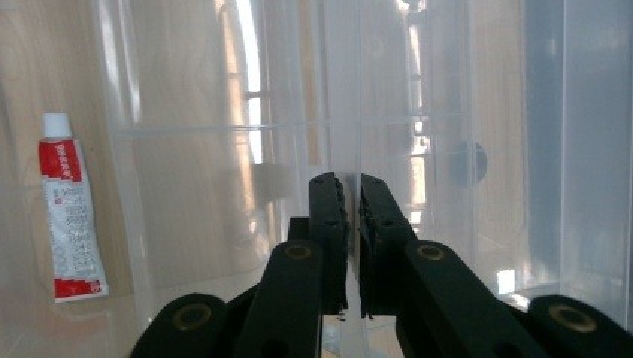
> What depth would a depth sensor at the camera report for the point at <412, 164>? Use millimeters.
Maybe 303 mm.
> In this image, which is closer: the point at <526, 251> or the point at <285, 49>?
The point at <285, 49>, by the look of it.
> Along the viewing direction, how far away is the point at <99, 270>? Use millimeters.
Estimated at 234 mm.
